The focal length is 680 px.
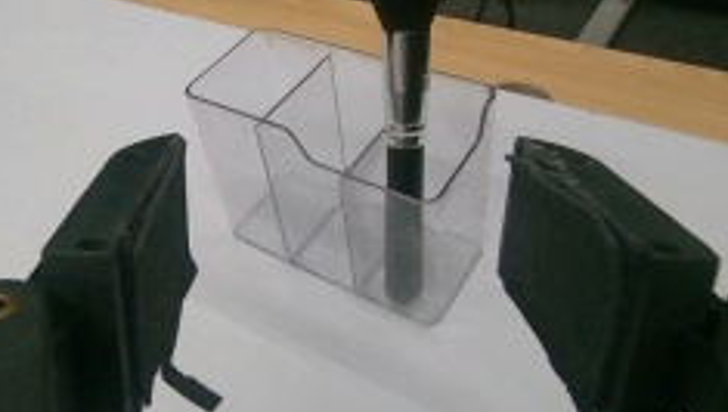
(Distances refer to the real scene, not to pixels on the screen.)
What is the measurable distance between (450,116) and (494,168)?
0.100m

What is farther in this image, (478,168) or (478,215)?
(478,215)

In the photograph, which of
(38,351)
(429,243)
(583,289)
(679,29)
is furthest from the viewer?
(679,29)

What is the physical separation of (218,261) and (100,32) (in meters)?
0.286

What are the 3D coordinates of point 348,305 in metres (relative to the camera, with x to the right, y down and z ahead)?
(-0.008, 0.049, 0.337)

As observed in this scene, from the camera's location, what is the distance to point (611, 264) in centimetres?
7.9

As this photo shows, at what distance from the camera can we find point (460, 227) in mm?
299

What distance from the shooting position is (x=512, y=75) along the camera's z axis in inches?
19.27

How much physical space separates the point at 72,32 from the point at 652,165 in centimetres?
45.0

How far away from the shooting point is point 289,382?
311mm

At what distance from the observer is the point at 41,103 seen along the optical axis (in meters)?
0.477

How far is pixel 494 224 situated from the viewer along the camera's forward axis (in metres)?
0.367

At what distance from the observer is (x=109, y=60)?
50.8 centimetres

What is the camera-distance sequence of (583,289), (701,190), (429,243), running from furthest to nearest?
(701,190)
(429,243)
(583,289)

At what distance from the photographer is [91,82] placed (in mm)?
490

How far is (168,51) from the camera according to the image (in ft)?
1.674

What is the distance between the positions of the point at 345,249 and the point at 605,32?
1.488 meters

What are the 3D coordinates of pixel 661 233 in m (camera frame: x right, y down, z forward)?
(0.033, 0.003, 0.080)

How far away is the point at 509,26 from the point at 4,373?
1.780 m

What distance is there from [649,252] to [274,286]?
0.937 feet

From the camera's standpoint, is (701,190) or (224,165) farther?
(701,190)

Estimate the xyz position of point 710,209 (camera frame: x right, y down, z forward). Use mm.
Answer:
(176, 1, 364)
